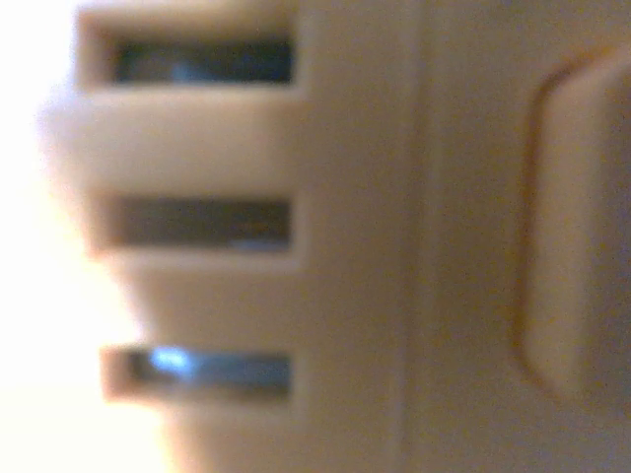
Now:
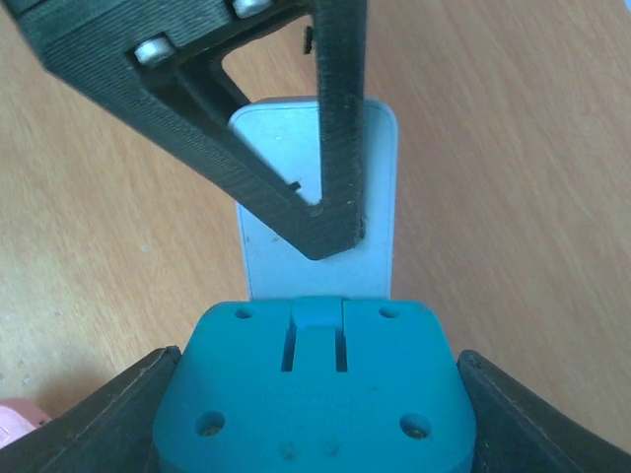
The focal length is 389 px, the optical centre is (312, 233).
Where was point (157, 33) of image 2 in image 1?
moved
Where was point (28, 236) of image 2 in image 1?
out of view
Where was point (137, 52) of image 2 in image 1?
moved
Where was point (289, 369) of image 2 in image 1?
moved
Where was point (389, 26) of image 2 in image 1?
out of view
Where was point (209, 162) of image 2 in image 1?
moved
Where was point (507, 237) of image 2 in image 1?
out of view
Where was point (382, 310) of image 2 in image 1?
moved
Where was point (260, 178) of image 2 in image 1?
moved
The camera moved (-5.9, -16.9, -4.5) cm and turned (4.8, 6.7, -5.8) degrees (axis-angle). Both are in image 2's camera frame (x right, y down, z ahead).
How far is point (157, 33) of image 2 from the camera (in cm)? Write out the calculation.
Match in image 1: it moved, so can't triangulate
Depth ≈ 7.2 cm
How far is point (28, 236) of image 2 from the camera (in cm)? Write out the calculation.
Match in image 1: out of view, so can't triangulate
Depth ≈ 23.7 cm
